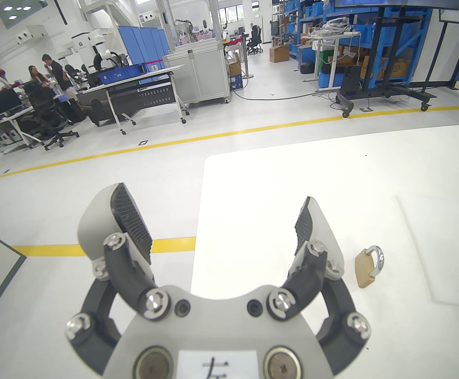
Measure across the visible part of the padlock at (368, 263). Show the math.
Actual size ≈ 4.5 cm
Edge pixels: (368, 248), (370, 283)
Size in pixels = √((370 - 368)² + (283 - 248)²) = 35 px
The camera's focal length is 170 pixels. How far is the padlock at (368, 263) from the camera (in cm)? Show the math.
Depth = focal length · actual size / size in pixels = 170 · 4.5 / 35 = 21.9 cm
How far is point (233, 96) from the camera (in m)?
3.294
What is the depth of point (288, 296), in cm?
6.1
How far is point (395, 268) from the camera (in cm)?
23.5
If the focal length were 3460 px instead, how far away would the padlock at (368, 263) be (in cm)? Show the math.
Depth = focal length · actual size / size in pixels = 3460 · 4.5 / 35 = 444.9 cm
